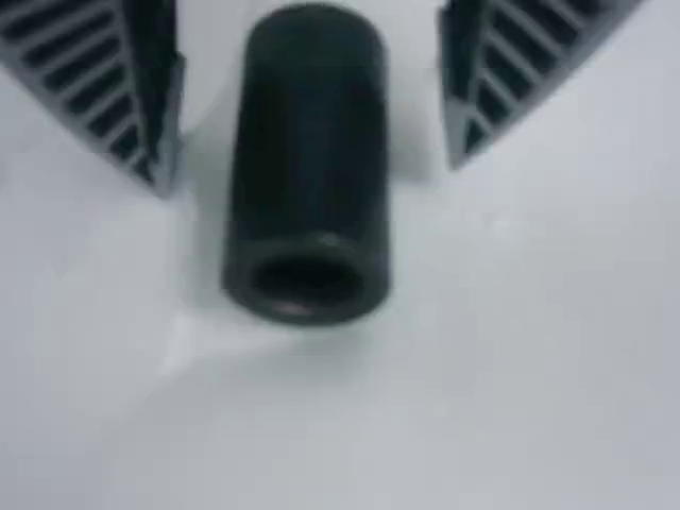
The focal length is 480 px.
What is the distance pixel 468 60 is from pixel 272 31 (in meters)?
0.041

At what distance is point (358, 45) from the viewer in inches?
3.83

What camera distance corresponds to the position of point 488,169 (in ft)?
0.393

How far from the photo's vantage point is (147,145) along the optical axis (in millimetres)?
97

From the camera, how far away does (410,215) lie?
4.95 inches

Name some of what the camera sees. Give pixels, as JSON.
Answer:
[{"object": "black sleeve", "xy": [309, 160]}]

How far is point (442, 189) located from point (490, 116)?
0.122 ft

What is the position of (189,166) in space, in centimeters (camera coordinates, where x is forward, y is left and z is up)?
(12.2, 3.6, 2.0)

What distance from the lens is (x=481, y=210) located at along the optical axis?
0.125m

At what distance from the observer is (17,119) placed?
0.117 m

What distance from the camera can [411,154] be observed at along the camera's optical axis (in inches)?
4.67

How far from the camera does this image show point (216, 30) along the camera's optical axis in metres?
0.108

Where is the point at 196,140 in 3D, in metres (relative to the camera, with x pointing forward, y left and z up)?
(0.118, 0.034, 0.026)

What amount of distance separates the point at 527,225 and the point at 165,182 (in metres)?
0.092

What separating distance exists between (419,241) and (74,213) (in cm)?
9.2

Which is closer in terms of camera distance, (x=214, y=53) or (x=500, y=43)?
(x=500, y=43)

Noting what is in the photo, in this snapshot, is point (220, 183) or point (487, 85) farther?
point (220, 183)
